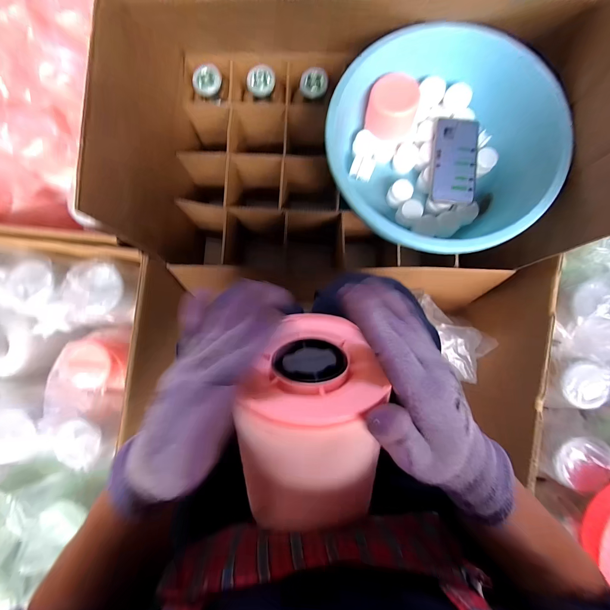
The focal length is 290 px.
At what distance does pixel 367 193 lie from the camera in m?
0.559

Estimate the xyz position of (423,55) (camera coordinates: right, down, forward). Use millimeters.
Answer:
(204, -431, 495)

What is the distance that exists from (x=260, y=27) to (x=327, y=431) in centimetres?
92.2

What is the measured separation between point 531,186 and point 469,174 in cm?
9.7

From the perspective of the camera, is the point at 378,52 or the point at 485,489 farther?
the point at 378,52

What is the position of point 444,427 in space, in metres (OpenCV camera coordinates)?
(0.090, 0.079, 0.186)

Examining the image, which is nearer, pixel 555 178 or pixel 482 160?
pixel 555 178

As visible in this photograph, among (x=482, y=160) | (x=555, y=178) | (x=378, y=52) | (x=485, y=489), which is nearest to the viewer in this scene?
(x=485, y=489)

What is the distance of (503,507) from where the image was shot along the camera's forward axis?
205 millimetres

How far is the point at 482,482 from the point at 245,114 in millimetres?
745

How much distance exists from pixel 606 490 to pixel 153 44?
1046 millimetres

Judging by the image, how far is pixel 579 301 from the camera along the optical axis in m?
0.490

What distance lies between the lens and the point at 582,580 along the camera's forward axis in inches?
9.09

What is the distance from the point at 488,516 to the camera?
20.9cm

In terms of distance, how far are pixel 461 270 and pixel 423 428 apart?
505 millimetres

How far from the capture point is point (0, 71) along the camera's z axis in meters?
0.536

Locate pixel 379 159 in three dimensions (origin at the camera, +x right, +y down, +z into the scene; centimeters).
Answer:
(14.4, -28.4, 55.9)

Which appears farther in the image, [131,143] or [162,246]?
[162,246]

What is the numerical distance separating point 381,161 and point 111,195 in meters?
0.466

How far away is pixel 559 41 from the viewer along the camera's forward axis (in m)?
0.456

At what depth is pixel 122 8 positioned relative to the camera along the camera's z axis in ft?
1.341

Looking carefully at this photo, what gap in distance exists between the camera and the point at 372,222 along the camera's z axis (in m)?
0.450

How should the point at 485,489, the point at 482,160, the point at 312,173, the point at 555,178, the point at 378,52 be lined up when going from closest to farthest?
the point at 485,489 < the point at 555,178 < the point at 378,52 < the point at 482,160 < the point at 312,173
